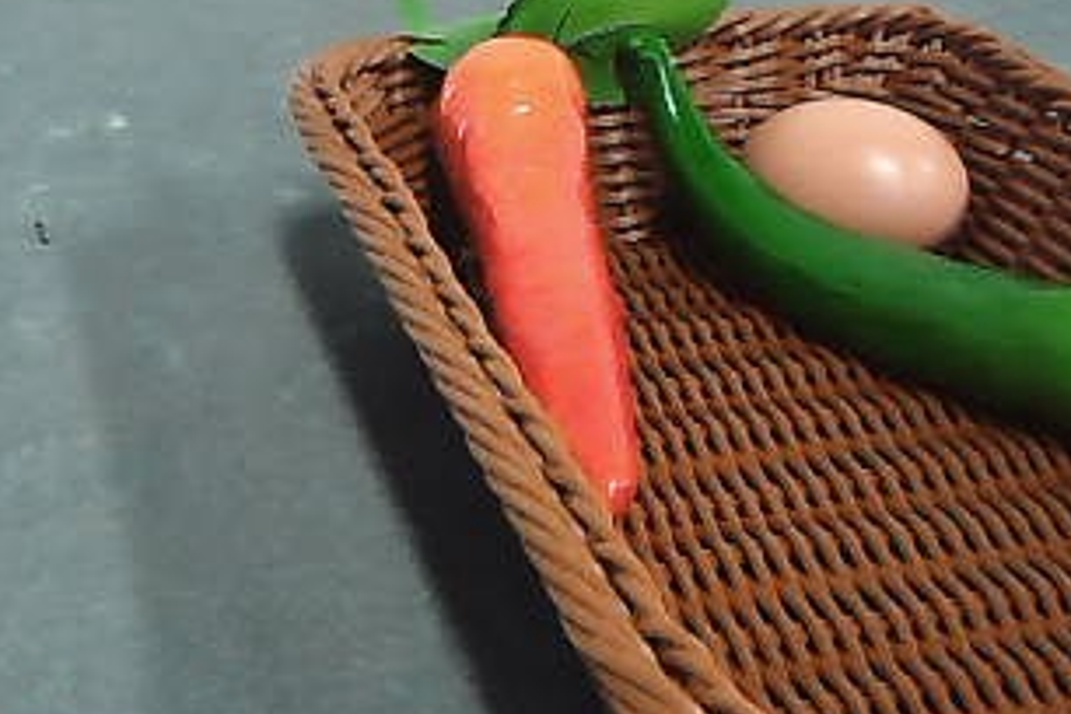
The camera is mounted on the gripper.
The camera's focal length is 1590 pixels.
Q: If the robot picked up the carrot at (x=547, y=253), would it need to carry it left or right to reach the egg at (x=859, y=166)?
A: right
Q: Left or right: which way does the green pepper at (x=897, y=302) travel to reach the carrot at (x=547, y=253) in this shot?
A: left
Q: To reach the egg at (x=859, y=166), which vertical direction in the picture must the green pepper at (x=897, y=302) travel?
A: up
